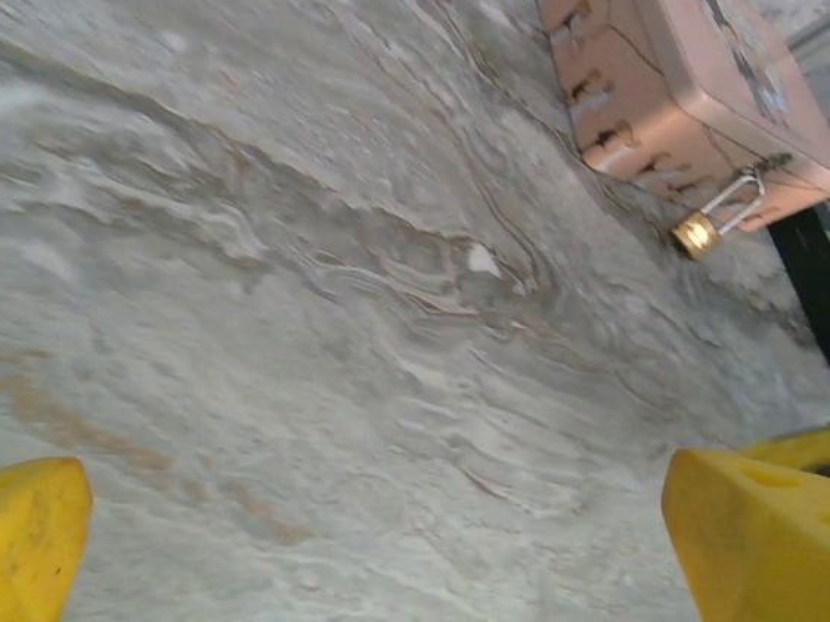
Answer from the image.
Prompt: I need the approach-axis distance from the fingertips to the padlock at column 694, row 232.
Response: 0.322 m.

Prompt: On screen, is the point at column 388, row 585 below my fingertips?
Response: Yes.

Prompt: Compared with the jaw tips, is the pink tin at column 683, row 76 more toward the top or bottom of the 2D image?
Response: The pink tin at column 683, row 76 is nearer the top of the 2D image than the jaw tips.

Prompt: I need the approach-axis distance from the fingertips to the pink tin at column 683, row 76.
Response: 0.297 m.

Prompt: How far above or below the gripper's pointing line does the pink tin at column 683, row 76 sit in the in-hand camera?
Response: Just 0.027 m up.

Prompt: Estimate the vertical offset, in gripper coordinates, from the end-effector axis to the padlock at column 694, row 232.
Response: You'd move 0.085 m down.

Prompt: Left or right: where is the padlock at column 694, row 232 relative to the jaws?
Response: For the padlock at column 694, row 232, it's right.

